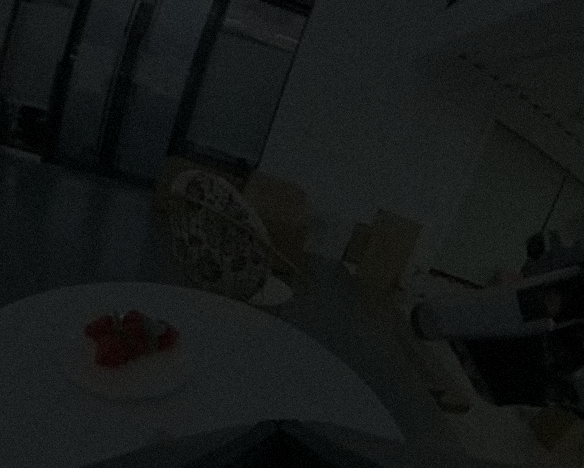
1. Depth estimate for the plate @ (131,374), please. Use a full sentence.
The plate @ (131,374) appears at a camera distance of 0.9 ft.
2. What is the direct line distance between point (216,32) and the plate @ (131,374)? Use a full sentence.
From point (216,32) to the plate @ (131,374) it is 12.6 ft.
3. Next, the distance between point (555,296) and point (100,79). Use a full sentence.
Point (555,296) and point (100,79) sit about 13.9 ft from each other.
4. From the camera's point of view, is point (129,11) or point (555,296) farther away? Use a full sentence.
Of point (555,296) and point (129,11), the one farther from the camera is point (129,11).
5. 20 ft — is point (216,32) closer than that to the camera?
yes
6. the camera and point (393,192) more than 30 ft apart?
no
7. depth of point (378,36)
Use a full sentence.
From the viewpoint of this photo, point (378,36) is 10.2 ft away.
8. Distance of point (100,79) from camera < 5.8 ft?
no
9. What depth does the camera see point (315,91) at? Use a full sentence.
In camera coordinates, point (315,91) has a depth of 10.6 ft.
